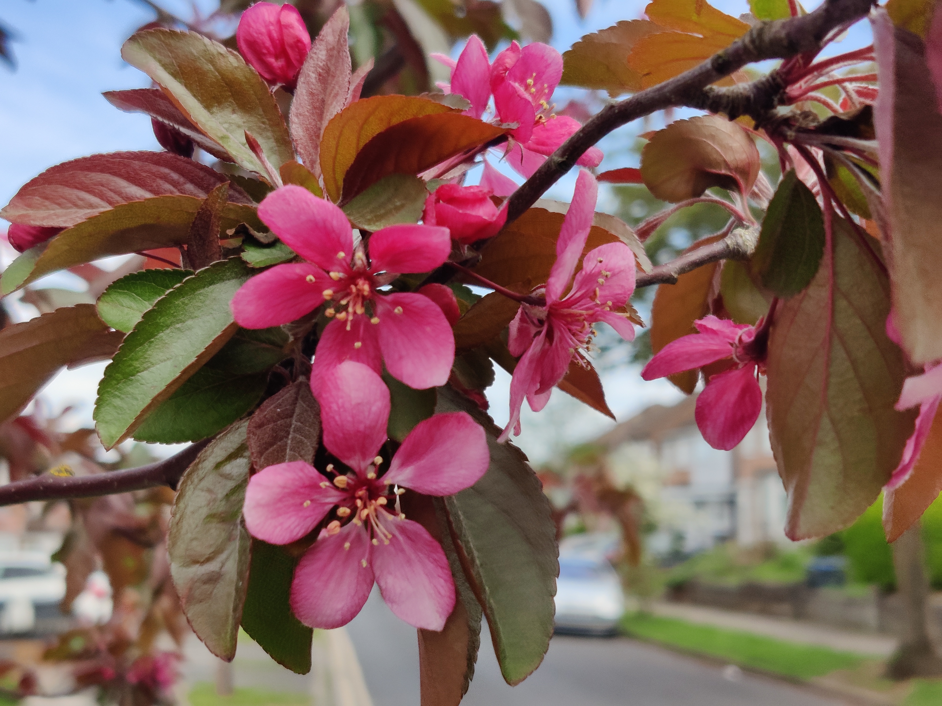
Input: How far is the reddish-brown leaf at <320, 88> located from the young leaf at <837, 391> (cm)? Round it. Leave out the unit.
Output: 10
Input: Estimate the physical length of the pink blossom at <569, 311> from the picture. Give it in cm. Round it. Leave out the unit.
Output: 5
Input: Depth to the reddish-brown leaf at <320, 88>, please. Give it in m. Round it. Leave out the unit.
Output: 0.19
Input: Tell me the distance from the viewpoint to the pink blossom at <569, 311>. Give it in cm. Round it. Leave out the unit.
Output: 19
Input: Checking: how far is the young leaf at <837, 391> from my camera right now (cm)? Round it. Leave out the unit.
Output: 18
